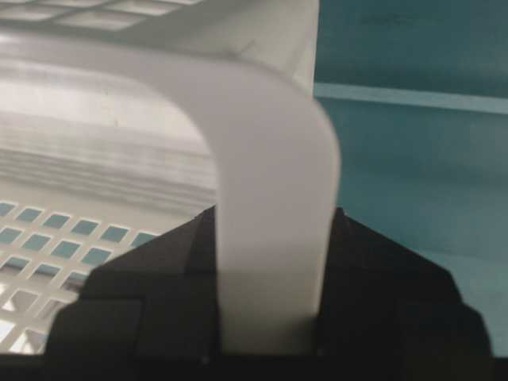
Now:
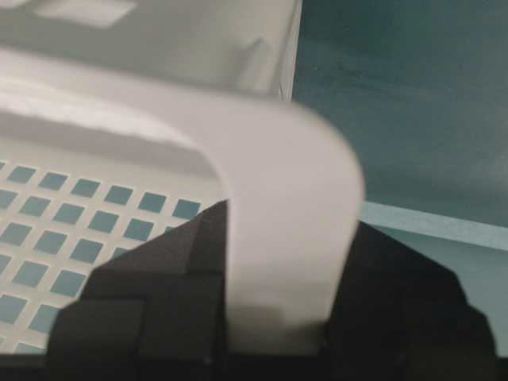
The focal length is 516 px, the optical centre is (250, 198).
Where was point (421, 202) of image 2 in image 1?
[451, 88]
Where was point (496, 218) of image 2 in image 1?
[494, 93]
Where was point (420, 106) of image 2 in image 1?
[445, 31]
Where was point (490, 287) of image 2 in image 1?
[497, 139]
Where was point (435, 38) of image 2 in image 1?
out of view
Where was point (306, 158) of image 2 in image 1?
out of view
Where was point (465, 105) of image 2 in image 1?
[468, 28]
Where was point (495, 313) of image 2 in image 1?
[503, 157]
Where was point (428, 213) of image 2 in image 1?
[456, 95]
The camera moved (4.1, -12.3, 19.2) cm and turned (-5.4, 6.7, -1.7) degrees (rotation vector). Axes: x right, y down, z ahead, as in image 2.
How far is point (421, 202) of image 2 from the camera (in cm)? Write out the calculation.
Same point in image 1: (451, 88)
Lens distortion: small
With the camera's turn undone = (451, 88) rotated by (5.4, -6.7, 1.7) degrees = (392, 46)
Parallax in y = 46 - 202 = -156 px
Pixels from centre = 46 - 198 = -152 px
Depth = (focal length * move down - pixels from centre * move ahead) / parallax = (516 * (-12.3) - (-152) * 19.2) / (-156) = (-6346.8 - (-2918.4)) / (-156) = -3428.4 / (-156) = 22.0 cm
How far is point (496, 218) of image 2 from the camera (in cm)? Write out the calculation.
Same point in image 1: (494, 93)
Lens distortion: small
With the camera's turn undone = (494, 93) rotated by (5.4, -6.7, 1.7) degrees = (432, 54)
Parallax in y = 54 - 218 = -164 px
Pixels from centre = 54 - 198 = -144 px
Depth = (focal length * move down - pixels from centre * move ahead) / parallax = (516 * (-12.3) - (-144) * 19.2) / (-164) = (-6346.8 - (-2764.8)) / (-164) = -3582 / (-164) = 21.8 cm
